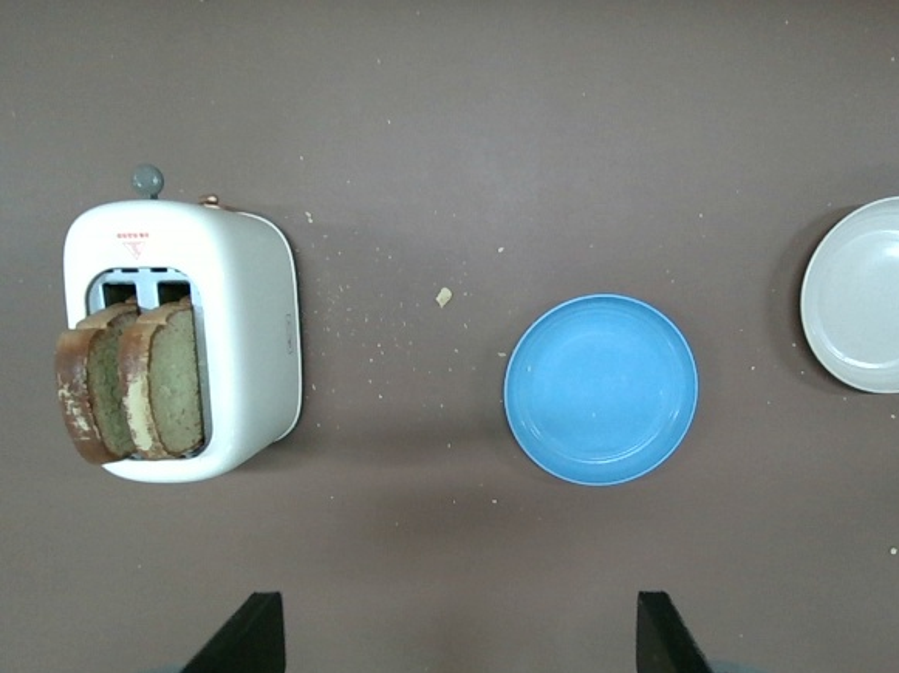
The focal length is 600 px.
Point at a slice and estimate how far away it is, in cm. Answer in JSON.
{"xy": [90, 395], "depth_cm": 39.5}
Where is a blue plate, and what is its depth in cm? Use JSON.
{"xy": [599, 375], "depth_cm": 62.7}
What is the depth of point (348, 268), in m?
0.608
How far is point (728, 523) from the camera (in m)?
0.663
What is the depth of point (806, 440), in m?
0.648
